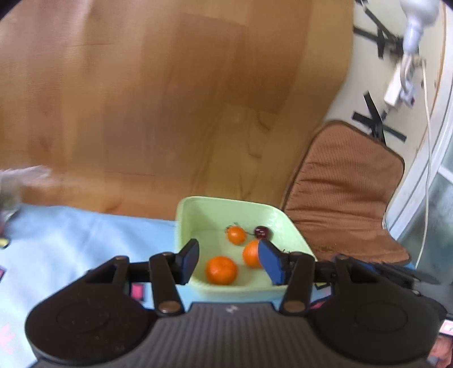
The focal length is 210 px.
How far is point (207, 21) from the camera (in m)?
0.202
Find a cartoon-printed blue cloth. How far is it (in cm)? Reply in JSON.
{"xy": [71, 235], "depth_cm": 22.8}
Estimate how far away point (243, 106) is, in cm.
28.8
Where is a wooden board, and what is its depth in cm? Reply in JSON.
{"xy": [170, 99], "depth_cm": 26.2}
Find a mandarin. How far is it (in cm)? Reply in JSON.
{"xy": [221, 269], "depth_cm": 22.9}
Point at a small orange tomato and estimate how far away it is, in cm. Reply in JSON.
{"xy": [236, 235], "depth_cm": 30.7}
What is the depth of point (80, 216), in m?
0.264
